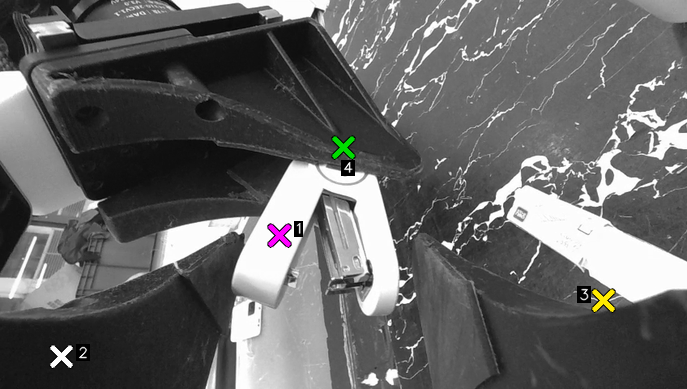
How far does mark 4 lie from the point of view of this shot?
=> About 126 mm.
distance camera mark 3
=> About 200 mm.
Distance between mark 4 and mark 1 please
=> About 38 mm.
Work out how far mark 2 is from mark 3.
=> About 244 mm.
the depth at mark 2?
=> About 53 mm.
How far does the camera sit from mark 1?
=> About 115 mm.
